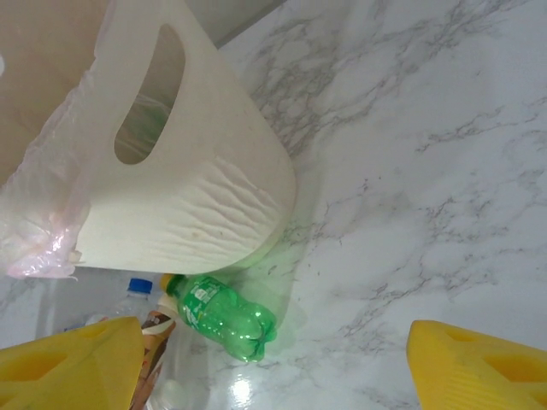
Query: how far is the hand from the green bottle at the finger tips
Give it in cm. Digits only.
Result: 28.0
